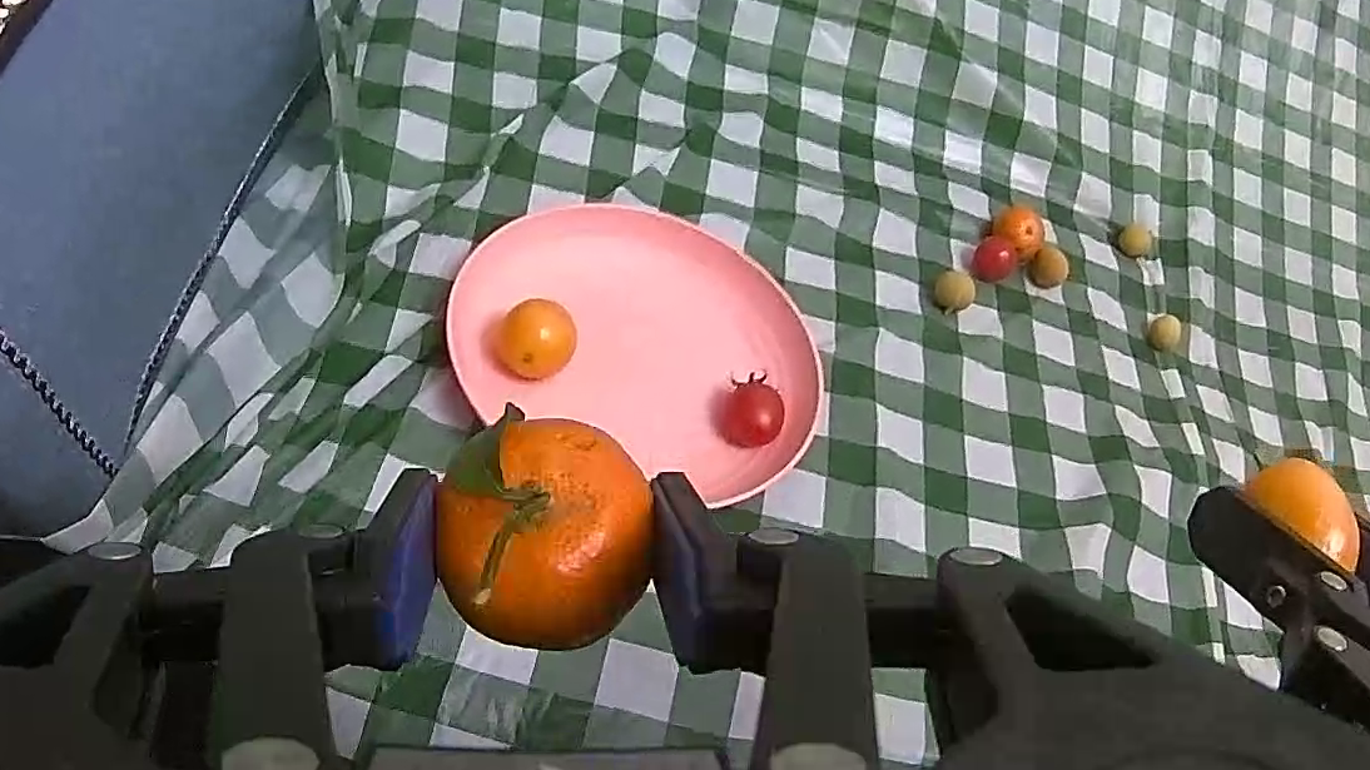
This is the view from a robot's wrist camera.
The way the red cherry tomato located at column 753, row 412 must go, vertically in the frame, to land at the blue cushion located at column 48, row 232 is up.
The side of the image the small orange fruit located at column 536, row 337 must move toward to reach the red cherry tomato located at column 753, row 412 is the right.
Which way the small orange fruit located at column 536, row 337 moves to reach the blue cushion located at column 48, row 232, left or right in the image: left.
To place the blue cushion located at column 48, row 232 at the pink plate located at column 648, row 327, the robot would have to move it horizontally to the right in the image.
